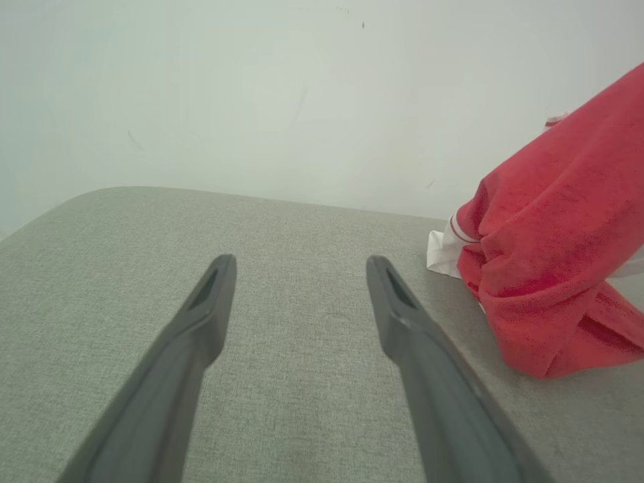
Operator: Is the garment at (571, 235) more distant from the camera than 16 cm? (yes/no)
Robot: yes
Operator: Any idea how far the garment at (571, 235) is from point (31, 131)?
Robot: That's roughly 84.3 cm.
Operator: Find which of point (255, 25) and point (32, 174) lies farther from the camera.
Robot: Point (32, 174) is farther.
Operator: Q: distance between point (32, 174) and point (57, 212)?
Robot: Around 37.8 cm, point to point.
